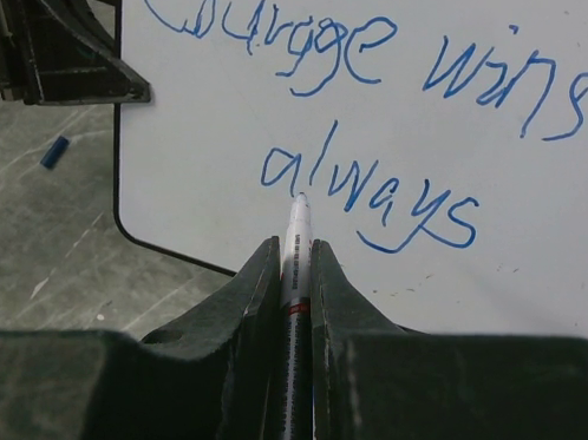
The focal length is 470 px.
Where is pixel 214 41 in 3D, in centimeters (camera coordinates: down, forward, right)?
(-11.9, 30.7, -5.3)

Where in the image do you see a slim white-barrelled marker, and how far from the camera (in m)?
(296, 223), 0.170 m

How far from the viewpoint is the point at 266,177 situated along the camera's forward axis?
1.081ft

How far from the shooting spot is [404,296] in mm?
327

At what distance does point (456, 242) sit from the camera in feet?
1.004

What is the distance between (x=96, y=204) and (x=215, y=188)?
227mm

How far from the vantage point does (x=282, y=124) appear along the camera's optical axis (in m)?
0.312

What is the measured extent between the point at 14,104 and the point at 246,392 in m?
0.683

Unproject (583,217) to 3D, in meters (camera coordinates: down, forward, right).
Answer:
(-0.001, 0.286, 0.184)

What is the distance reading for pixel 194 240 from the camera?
0.370 metres

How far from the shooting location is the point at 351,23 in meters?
0.279

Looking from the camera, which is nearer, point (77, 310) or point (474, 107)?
point (474, 107)

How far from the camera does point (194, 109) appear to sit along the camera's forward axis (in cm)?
32.9

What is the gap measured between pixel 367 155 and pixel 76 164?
387 millimetres

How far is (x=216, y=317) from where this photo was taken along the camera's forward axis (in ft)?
0.286

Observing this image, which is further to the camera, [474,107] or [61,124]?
[61,124]

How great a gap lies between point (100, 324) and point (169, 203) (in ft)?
0.528

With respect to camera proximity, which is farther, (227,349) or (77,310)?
(77,310)
